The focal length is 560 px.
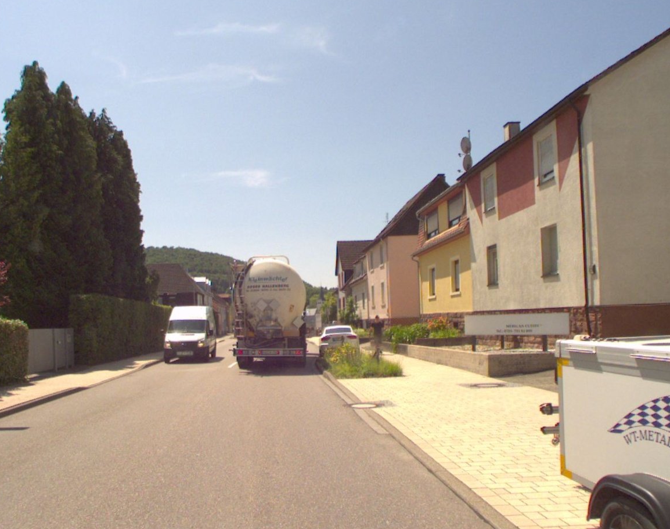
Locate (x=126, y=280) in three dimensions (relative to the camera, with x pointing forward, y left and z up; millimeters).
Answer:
(27743, 10750, -789)

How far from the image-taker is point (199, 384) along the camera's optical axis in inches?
565

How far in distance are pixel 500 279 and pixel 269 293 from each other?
8.60 metres

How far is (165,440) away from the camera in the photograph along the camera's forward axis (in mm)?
7113

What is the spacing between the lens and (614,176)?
1539 centimetres

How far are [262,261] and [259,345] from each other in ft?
8.96

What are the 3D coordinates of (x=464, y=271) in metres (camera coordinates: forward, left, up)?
(25.19, -5.36, -0.38)

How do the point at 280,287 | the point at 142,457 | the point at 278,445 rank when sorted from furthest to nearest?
the point at 280,287 → the point at 278,445 → the point at 142,457

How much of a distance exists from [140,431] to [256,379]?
7.93 metres

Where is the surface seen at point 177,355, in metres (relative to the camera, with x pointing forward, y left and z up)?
(23.85, 7.01, -3.93)

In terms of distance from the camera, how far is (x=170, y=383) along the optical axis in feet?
48.6

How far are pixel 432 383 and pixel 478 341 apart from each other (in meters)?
10.6

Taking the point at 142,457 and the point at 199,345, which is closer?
the point at 142,457

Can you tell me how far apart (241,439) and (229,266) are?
11464 millimetres

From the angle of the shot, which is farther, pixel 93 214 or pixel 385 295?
pixel 385 295

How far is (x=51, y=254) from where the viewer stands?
70.8ft

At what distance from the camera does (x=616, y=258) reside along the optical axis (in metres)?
15.2

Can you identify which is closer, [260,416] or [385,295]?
[260,416]

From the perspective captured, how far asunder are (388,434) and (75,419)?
17.6 ft

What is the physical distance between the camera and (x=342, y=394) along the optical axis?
1213cm

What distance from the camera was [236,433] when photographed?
7.73 metres

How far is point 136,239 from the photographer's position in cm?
3180

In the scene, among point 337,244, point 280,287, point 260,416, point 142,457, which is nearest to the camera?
point 142,457
